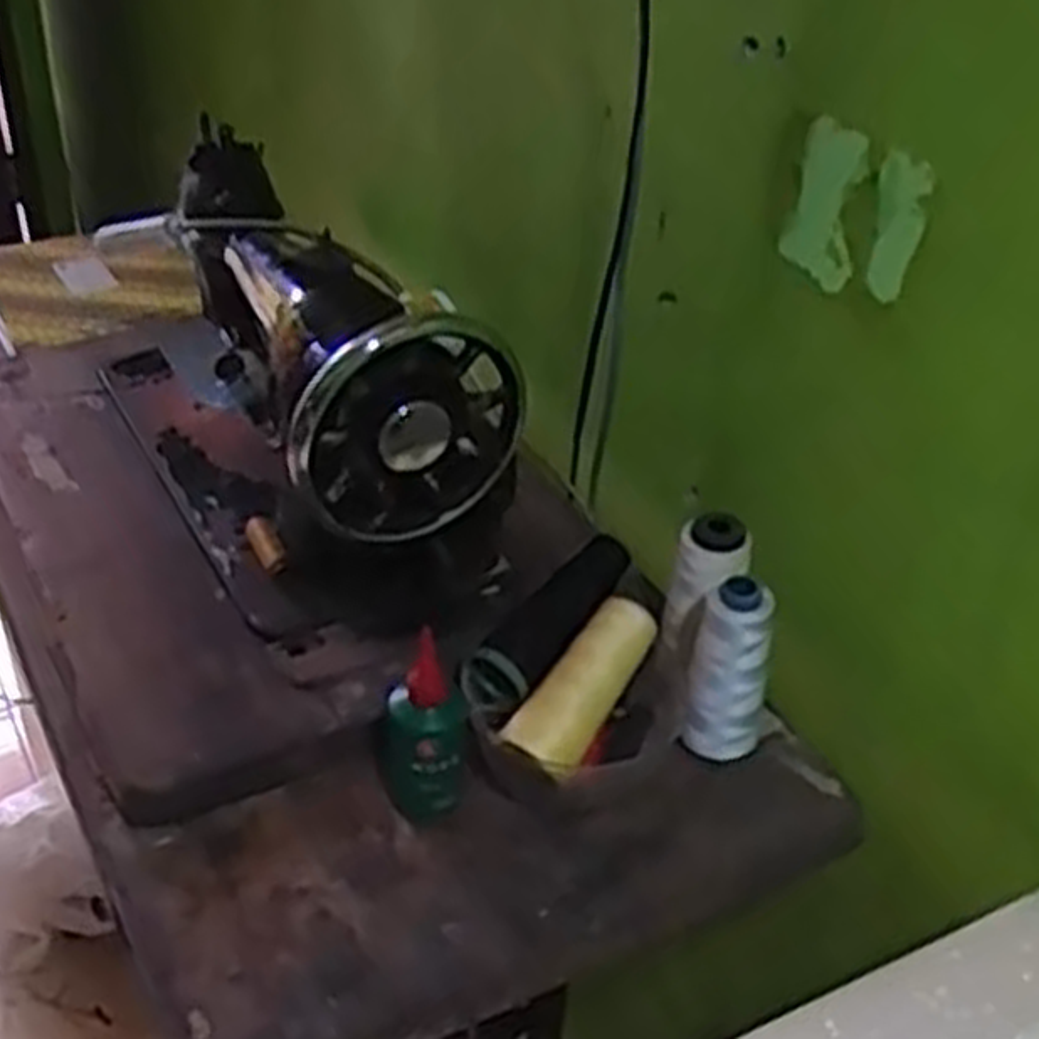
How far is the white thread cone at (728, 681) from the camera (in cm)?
74.9
